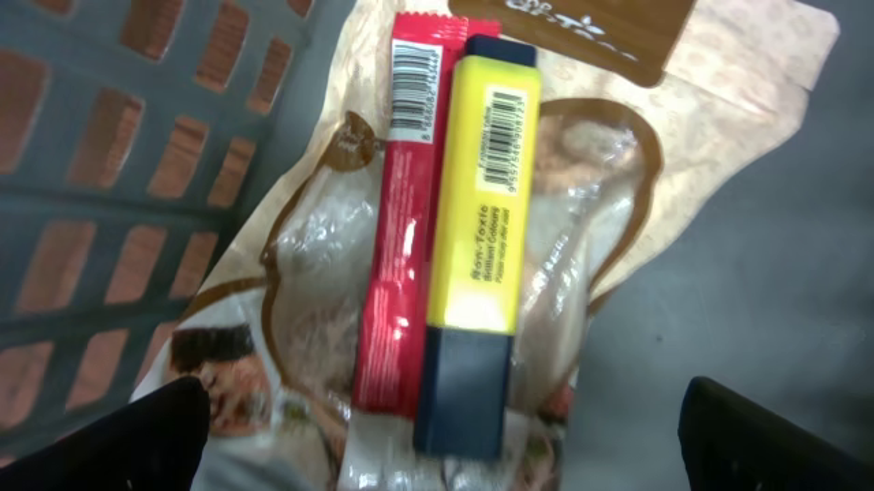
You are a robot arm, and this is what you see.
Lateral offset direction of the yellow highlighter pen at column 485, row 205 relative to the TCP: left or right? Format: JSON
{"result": "right"}
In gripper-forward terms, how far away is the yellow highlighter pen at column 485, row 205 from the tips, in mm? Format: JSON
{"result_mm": 43}
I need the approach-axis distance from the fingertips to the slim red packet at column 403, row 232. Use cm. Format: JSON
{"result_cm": 5.0}
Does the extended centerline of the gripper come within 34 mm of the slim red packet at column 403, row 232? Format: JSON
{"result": true}
